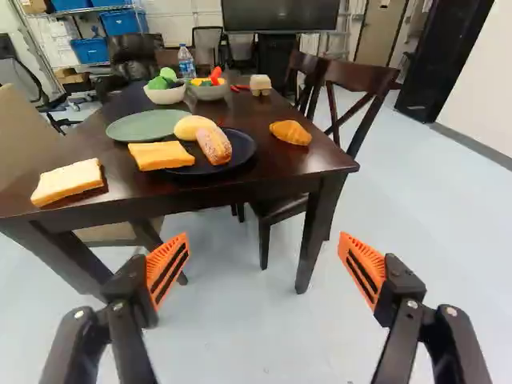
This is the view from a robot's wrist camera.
1. For a grab at the centre of this view, which way should the robot correct to get the green plate at (150, 126), left or right?
Left
2. Is a leftward sweep from the image centre the one that risks meeting the green plate at (150, 126)?
Yes
